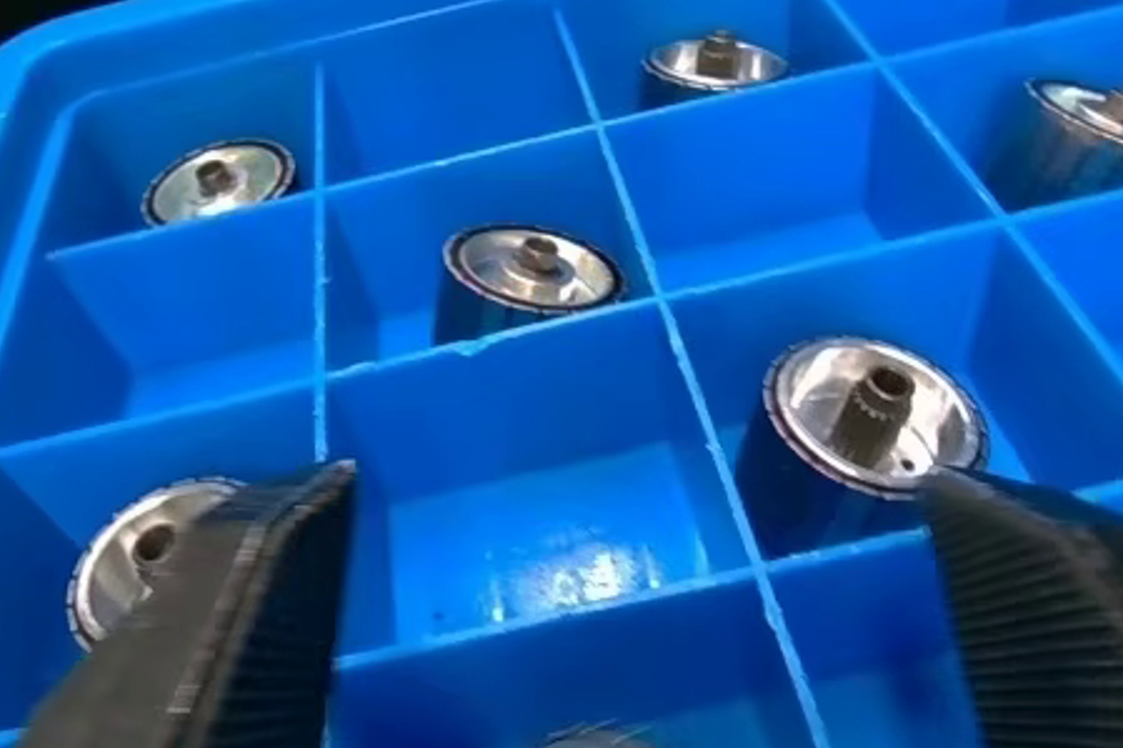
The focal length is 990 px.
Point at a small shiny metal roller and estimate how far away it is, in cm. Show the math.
Location: (226, 176)
Endpoints: (144, 197), (294, 160)
Size in pixels = sqrt((294 - 144)^2 + (197 - 160)^2) = 154 px
Actual size ≈ 3.1 cm
Depth = focal length * actual size / size in pixels = 990 * 3.1 / 154 = 19.9 cm
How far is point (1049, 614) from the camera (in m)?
0.08
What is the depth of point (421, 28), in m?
0.20
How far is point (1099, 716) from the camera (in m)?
0.07
